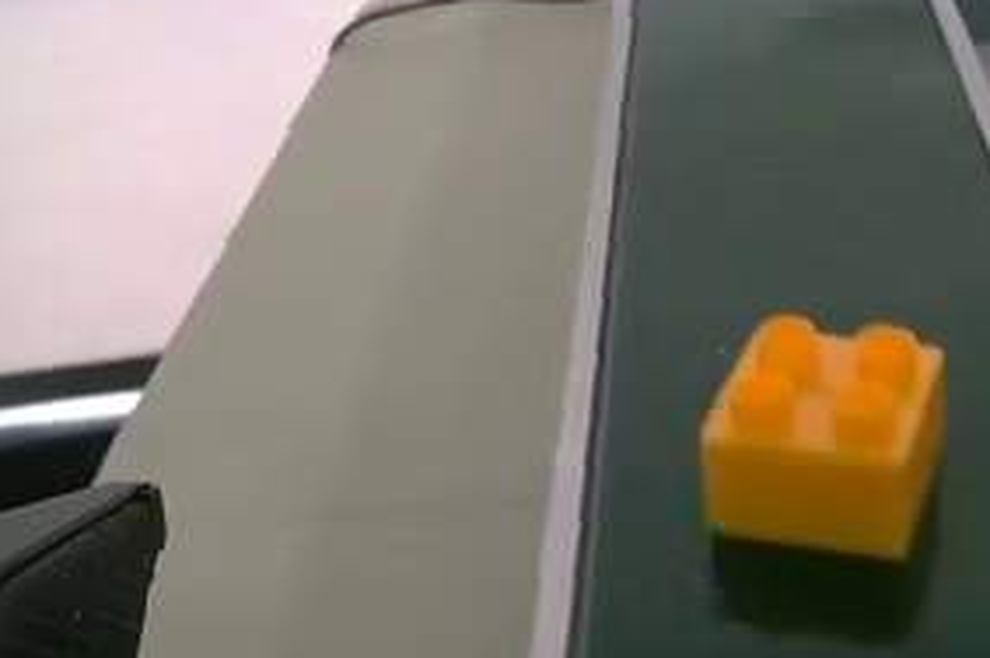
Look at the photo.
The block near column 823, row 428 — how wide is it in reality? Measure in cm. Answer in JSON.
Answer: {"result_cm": 3.6}
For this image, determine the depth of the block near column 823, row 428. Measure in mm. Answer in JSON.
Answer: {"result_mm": 210}
